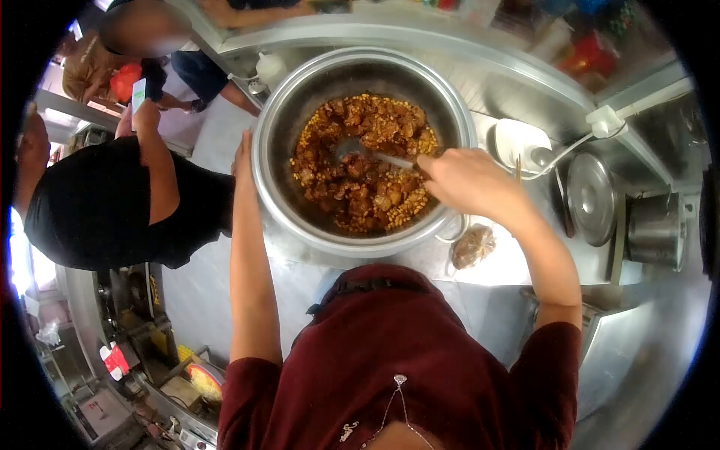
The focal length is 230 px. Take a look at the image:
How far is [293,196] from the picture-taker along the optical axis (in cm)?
45.8

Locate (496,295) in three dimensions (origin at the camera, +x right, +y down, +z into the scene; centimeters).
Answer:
(90.6, 50.3, 136.6)

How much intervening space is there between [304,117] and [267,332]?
428 mm

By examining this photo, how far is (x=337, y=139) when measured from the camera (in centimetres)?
46.8

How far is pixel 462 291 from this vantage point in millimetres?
1367

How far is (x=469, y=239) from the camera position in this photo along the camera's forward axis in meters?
0.56

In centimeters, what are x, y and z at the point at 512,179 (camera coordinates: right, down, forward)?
(14.9, -4.4, 19.8)

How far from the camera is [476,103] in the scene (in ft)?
1.76

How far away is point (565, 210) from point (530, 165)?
189 mm

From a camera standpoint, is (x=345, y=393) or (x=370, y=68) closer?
(x=345, y=393)

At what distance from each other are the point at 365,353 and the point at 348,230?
10.54 inches

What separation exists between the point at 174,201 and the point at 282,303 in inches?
40.01

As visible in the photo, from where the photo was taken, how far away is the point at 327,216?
0.47m

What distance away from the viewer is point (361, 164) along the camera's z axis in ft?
1.53

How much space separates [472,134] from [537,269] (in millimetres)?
233

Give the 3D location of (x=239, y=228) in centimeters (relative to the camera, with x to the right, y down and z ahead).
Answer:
(-20.5, 0.9, 33.3)

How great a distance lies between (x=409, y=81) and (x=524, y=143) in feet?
1.42

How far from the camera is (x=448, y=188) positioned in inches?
8.57

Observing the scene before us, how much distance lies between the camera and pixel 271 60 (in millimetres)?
371

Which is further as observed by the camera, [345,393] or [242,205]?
[242,205]
